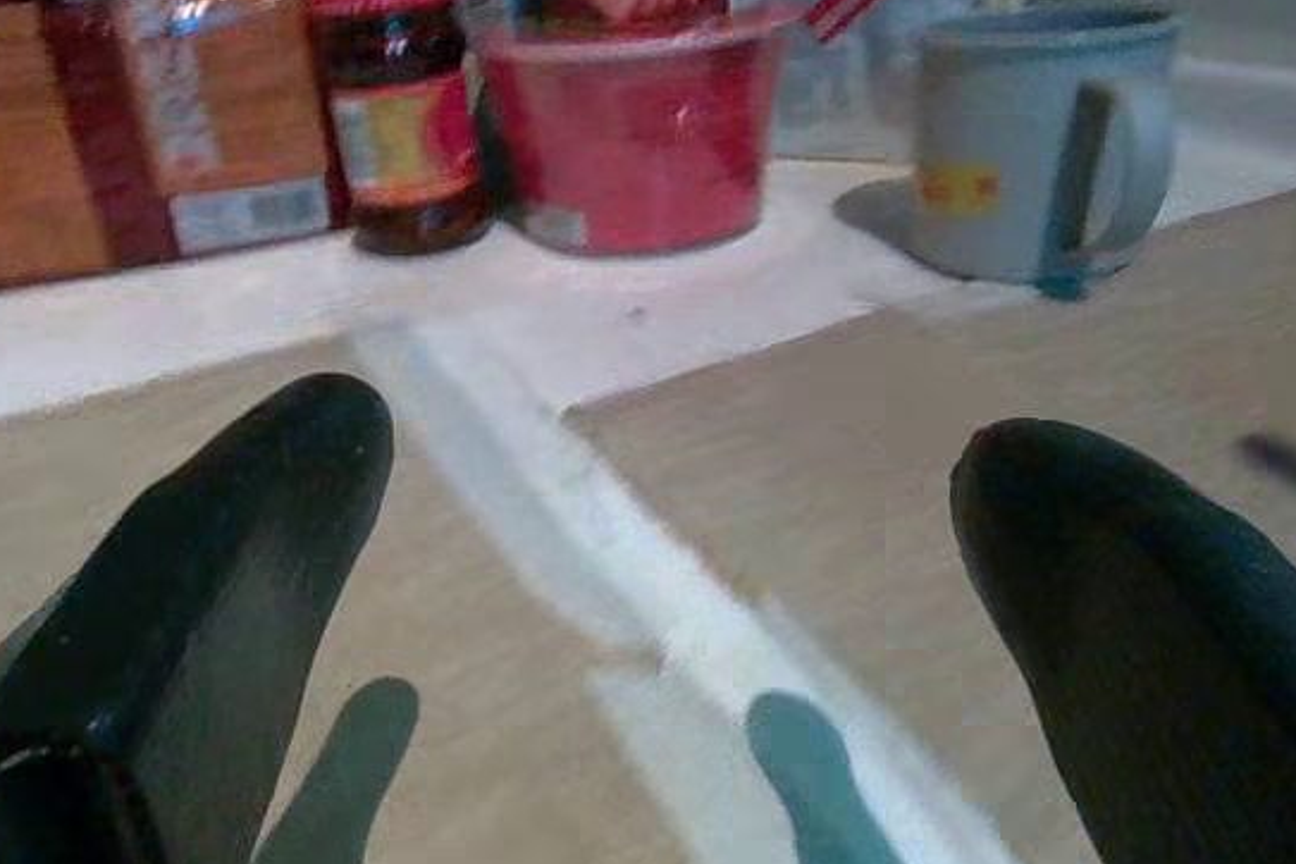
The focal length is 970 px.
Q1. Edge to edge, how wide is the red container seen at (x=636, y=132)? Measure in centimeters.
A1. 9.8

